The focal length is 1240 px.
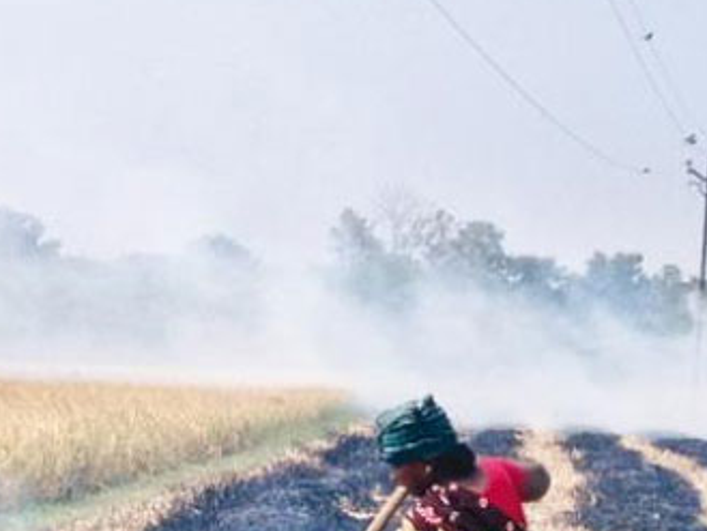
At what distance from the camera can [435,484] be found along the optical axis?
3.54 metres

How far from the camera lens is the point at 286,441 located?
23.3 metres

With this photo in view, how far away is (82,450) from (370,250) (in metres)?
58.4

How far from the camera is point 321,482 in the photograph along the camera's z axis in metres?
16.5

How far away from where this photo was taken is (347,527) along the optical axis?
1304cm

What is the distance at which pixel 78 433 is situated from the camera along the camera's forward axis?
583 inches

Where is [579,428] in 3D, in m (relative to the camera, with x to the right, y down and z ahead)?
(5.63, 4.16, 32.52)

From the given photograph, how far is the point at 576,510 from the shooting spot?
1558 cm

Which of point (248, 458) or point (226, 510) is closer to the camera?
point (226, 510)

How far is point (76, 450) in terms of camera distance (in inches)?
569

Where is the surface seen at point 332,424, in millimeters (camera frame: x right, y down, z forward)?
(-510, 3598, 28110)

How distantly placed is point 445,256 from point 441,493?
76544mm

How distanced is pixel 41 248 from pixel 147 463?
39.4 m

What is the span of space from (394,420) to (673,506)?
45.7ft

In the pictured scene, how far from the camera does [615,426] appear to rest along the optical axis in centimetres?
3523

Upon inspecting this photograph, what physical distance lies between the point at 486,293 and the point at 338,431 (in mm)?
43687

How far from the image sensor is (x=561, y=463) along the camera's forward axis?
22377 millimetres

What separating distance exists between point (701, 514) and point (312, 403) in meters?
14.0

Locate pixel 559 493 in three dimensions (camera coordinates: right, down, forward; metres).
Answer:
(2.80, 3.15, 17.64)
